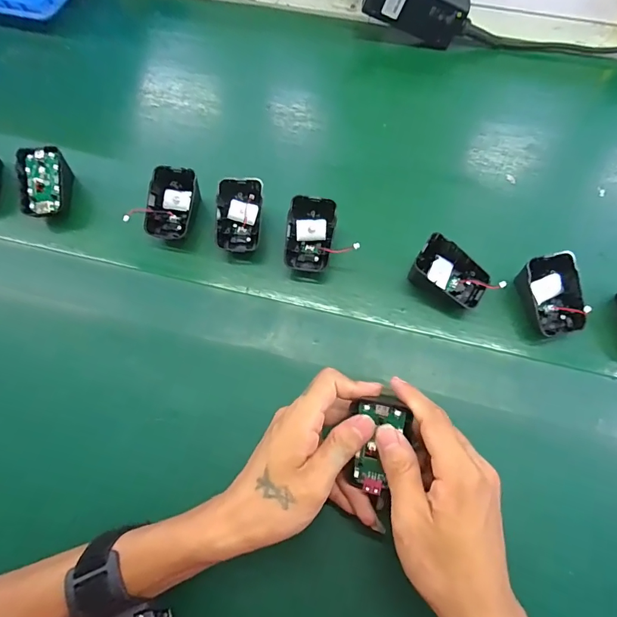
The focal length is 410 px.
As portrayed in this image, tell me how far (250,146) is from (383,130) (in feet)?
0.53

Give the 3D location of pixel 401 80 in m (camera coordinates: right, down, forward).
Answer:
(0.119, -0.292, 0.527)

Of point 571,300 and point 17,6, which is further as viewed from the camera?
point 17,6

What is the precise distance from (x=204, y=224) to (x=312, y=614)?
14.00 inches

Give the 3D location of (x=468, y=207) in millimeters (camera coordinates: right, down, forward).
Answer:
(177, -111, 451)

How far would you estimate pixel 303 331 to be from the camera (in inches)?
14.35

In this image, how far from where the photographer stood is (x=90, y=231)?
441mm

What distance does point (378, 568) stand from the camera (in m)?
0.31

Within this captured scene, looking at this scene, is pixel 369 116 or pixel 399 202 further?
pixel 369 116

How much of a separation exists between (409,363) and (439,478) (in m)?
0.12

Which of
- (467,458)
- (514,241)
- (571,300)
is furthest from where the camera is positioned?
(514,241)

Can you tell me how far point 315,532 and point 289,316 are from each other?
178 millimetres

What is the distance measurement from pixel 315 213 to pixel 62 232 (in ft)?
0.89

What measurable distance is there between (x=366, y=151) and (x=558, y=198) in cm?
21.7

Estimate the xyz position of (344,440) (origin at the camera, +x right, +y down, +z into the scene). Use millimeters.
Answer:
(25, 89, 276)

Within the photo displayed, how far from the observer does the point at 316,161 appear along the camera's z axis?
479mm

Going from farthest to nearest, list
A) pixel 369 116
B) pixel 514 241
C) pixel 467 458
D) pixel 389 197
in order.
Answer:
pixel 369 116, pixel 389 197, pixel 514 241, pixel 467 458

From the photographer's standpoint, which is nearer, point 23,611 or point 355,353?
point 23,611

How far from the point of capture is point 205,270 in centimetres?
41.9

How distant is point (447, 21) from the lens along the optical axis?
478mm

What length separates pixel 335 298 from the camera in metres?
0.39

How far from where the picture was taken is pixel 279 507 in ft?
0.83

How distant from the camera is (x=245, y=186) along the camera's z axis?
402 millimetres
